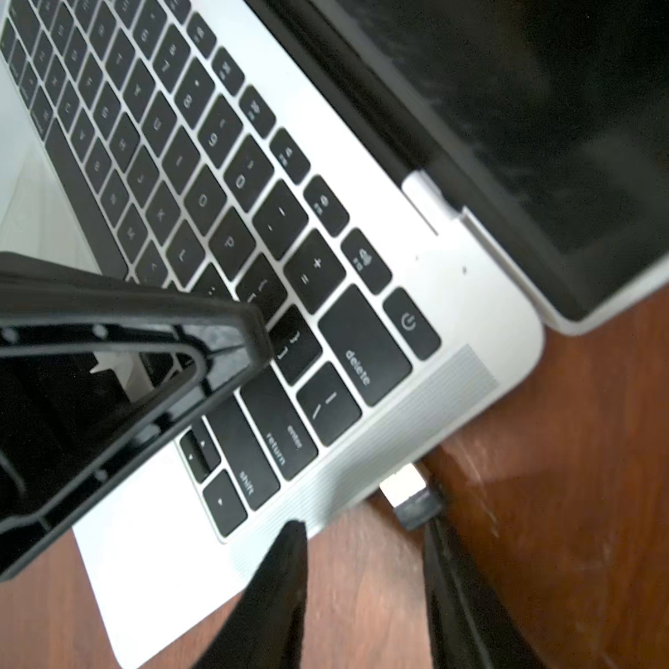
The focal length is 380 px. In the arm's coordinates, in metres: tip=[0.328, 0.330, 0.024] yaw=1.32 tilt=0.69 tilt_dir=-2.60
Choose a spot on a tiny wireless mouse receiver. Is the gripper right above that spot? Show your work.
Tiny wireless mouse receiver: at (410, 493)
Spot straight below the gripper: (397, 527)
Offset right in the image ≈ 0.006 m
Offset up in the image ≈ 0.013 m
Image right, in the arm's axes = (cos(yaw), sin(yaw)) = (cos(1.32), sin(1.32)) = (0.248, 0.969)
Image up, in the arm's axes = (-sin(yaw), cos(yaw)) = (-0.969, 0.248)
Move = offset right × image right + offset up × image up = 0.006 × (0.248, 0.969) + 0.013 × (-0.969, 0.248) = (-0.011, 0.009) m
Target = tip + move = (0.328, 0.330) + (-0.011, 0.009) = (0.317, 0.339) m
Distance to move = √((-0.011)² + 0.009²) = 0.014 m
Lined up (within 0.02 m)? 0.014 < 0.02, so yes
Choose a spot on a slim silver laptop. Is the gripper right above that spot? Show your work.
Slim silver laptop: at (467, 271)
Spot straight below the gripper: (397, 527)
Offset right in the image ≈ 0.022 m
Offset up in the image ≈ 0.064 m
Image right, in the arm's axes = (cos(yaw), sin(yaw)) = (cos(1.32), sin(1.32)) = (0.248, 0.969)
Image up, in the arm's axes = (-sin(yaw), cos(yaw)) = (-0.969, 0.248)
Move = offset right × image right + offset up × image up = 0.022 × (0.248, 0.969) + 0.064 × (-0.969, 0.248) = (-0.057, 0.037) m
Target = tip + move = (0.328, 0.330) + (-0.057, 0.037) = (0.271, 0.367) m
Distance to move = √((-0.057)² + 0.037²) = 0.068 m
Lined up (within 0.02 m)? 0.068 ≥ 0.02, so no
